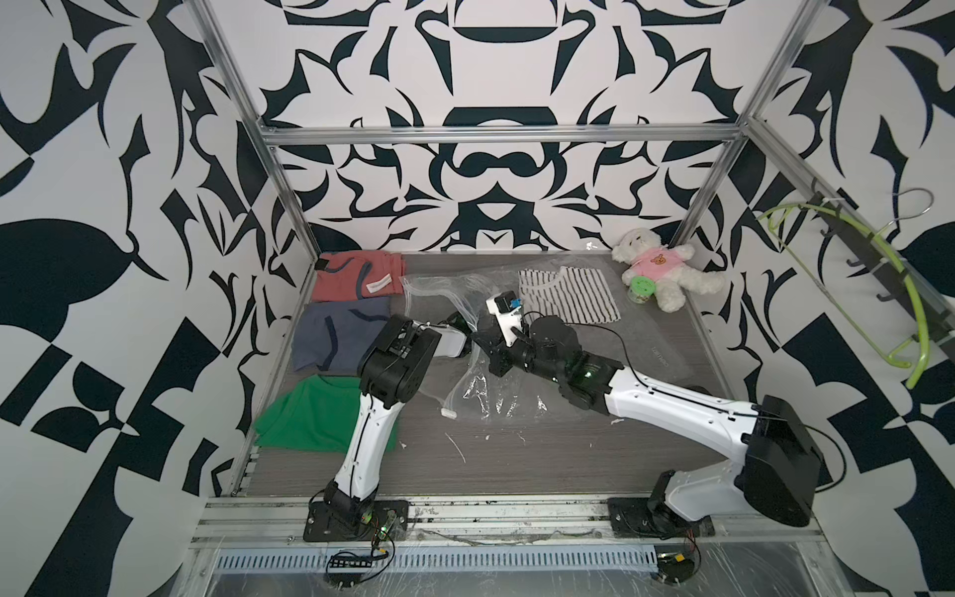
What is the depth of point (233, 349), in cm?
86.6
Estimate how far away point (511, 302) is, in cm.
64.7
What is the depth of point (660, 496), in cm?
66.0
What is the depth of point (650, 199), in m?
1.113
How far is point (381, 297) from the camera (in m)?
1.096
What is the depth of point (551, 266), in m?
1.176
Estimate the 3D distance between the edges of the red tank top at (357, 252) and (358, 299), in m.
0.175
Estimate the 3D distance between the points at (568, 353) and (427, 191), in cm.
70.3
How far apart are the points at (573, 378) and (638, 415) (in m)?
0.113
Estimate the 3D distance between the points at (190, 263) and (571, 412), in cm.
87.2
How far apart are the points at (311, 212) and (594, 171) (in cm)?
83.3
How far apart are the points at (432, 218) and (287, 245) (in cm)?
43.3
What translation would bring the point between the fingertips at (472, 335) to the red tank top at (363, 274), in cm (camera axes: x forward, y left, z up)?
36.8, 33.0, 13.7
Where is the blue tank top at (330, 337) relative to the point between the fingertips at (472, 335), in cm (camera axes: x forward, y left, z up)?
24.9, 38.1, -3.3
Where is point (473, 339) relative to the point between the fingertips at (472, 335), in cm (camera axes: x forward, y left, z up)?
-0.5, -0.2, -0.6
